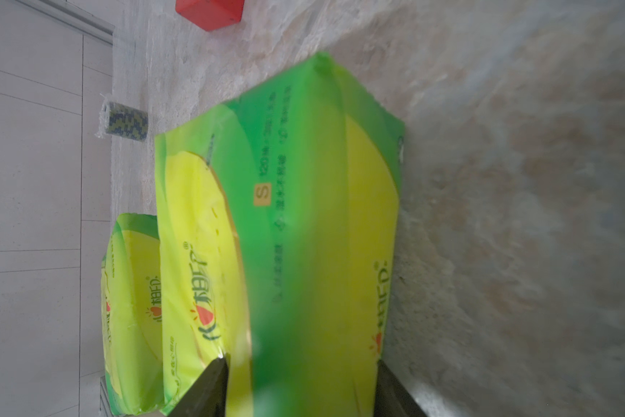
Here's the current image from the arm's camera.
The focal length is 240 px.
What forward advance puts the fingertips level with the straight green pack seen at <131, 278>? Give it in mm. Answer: 79 millimeters from the fingertips.
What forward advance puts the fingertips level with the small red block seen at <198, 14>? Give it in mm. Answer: 186 millimeters from the fingertips.
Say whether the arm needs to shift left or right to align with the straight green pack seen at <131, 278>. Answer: Left, no doubt.
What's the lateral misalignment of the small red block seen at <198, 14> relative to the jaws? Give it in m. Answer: Something like 0.080 meters to the left.
